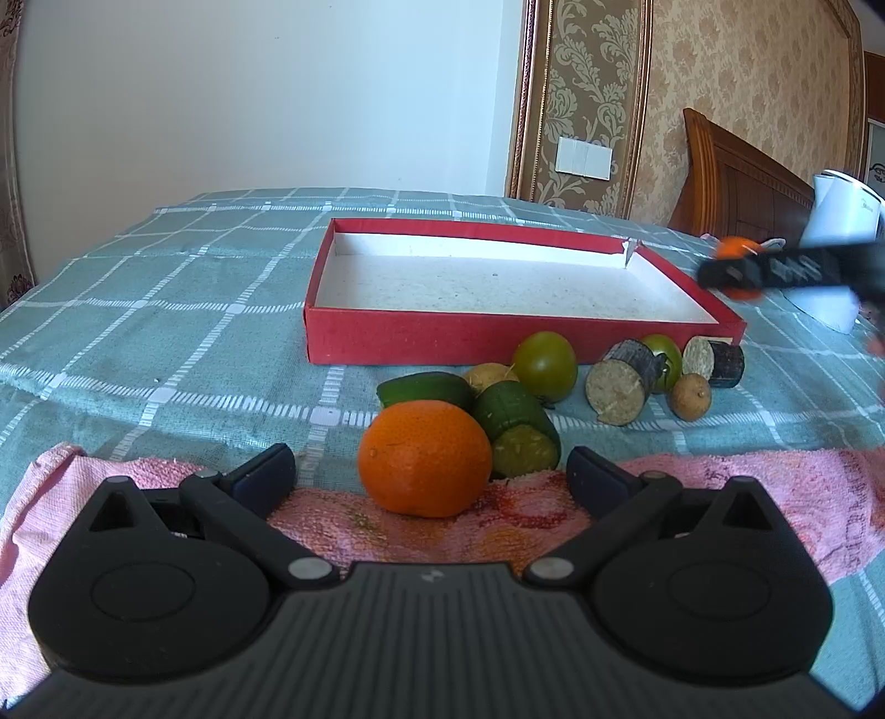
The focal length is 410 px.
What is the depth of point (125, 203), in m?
0.715
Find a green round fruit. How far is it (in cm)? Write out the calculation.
Pixel: (545, 363)
Opposite edges: (524, 340), (571, 390)
Size in the image = sqrt((571 - 524)**2 + (390 - 340)**2) = 69 px
Actual size ~ 3.5 cm
Depth = focal length * actual size / size in the image = 410 * 3.5 / 69 = 20.8 cm
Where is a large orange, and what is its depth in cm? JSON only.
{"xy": [425, 455], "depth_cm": 11.7}
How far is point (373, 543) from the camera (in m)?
0.115
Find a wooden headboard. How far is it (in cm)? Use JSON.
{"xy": [735, 191], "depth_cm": 104.1}
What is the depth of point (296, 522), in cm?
11.9
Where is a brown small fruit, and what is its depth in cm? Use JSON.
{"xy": [690, 397], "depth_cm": 19.3}
